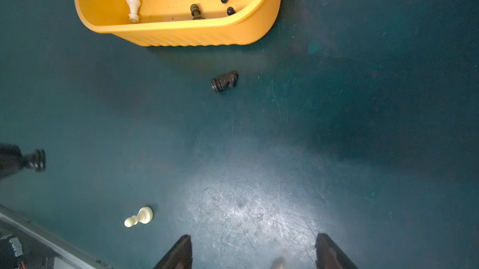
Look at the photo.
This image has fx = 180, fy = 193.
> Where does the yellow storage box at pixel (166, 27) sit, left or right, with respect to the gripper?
left
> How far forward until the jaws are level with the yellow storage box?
145 millimetres
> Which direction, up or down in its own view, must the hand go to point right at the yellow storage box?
up
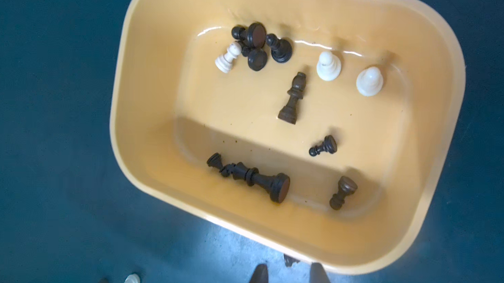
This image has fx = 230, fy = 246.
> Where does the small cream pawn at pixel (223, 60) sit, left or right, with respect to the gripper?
left
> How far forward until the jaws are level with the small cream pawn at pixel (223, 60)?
170 millimetres
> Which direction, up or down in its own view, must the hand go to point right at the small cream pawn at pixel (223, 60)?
up
